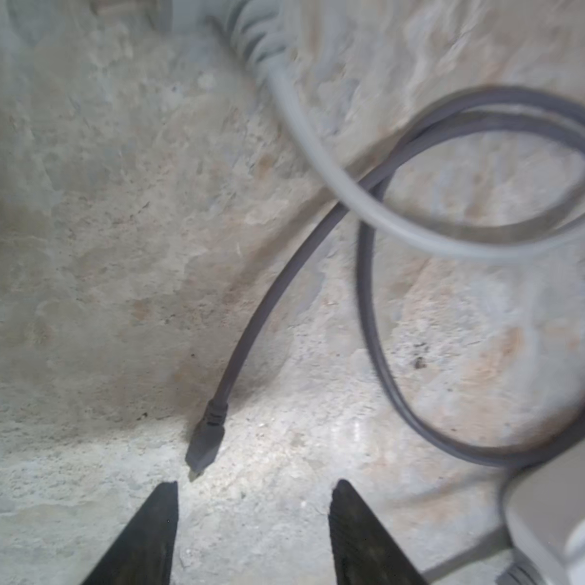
Report fingertip-to-white power strip at 581,506 range. Measure in millimetres.
Answer:
That's about 135 millimeters.
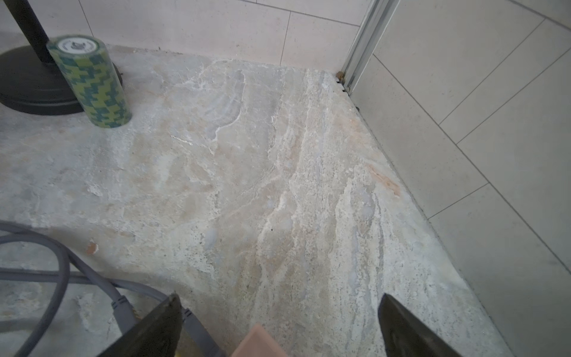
Report fingertip-to-green patterned cylinder at 80,53 range. Measure in millimetres.
Answer:
That's about 246 millimeters.
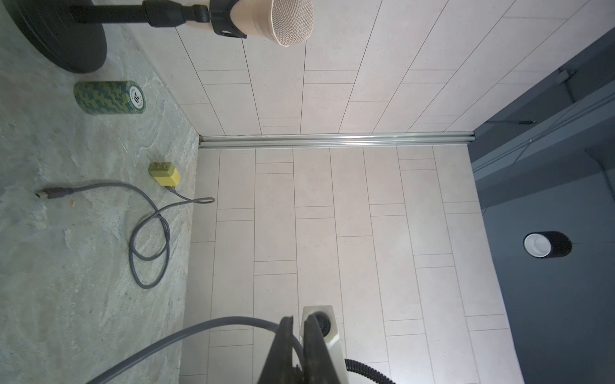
Report fingertip-to-green cylinder at 103,98 range. Measure in millimetres.
Answer:
That's about 355 millimeters.
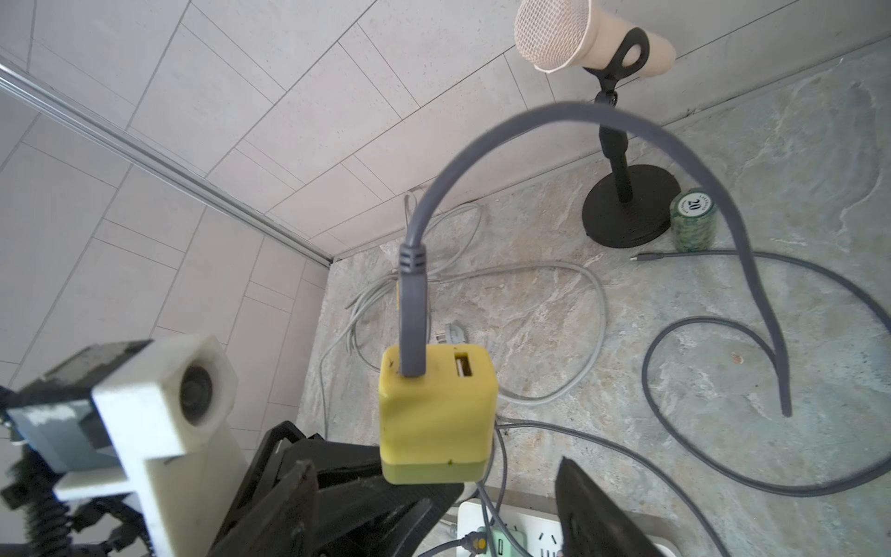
Report fingertip-to-white power strip at 539,525 range. Measure in millimetres.
Answer:
That's about 338 millimeters.
